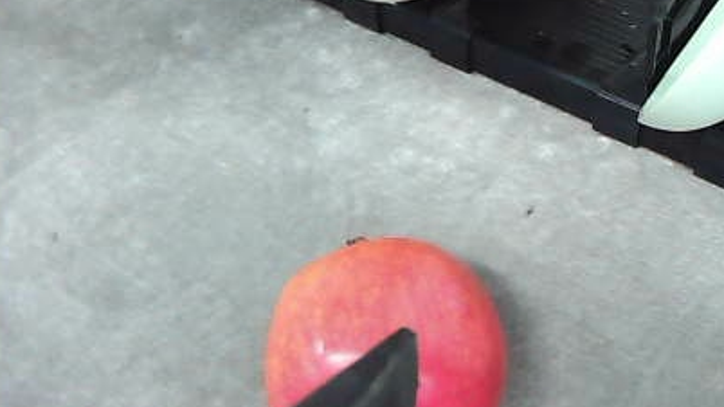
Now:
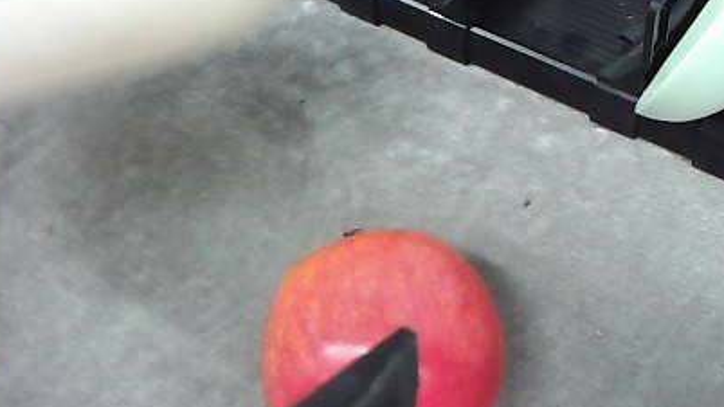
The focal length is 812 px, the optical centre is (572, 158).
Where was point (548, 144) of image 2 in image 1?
[551, 153]
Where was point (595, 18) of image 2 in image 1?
[597, 28]
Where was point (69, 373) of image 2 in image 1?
[71, 380]
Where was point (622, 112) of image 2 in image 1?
[624, 121]
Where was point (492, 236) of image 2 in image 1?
[494, 245]
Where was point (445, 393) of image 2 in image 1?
[447, 402]
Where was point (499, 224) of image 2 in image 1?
[501, 232]
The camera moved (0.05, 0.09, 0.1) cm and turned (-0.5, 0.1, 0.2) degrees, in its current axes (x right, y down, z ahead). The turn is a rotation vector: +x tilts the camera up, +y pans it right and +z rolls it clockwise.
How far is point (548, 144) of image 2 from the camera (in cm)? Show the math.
In image 1: (551, 153)
Lens distortion: small
With the camera's turn undone = (551, 153) rotated by (0.5, -0.1, -0.2) degrees = (550, 146)
Parallax in x = 550 - 548 = 2 px, too small to triangulate
Depth by eye ≈ 36.6 cm
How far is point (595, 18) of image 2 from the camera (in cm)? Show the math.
In image 1: (597, 28)
Lens distortion: small
With the camera's turn undone = (597, 28) rotated by (0.5, -0.1, -0.2) degrees = (595, 21)
Parallax in y = 21 - 18 = 3 px, too small to triangulate
Depth by eye ≈ 40.4 cm
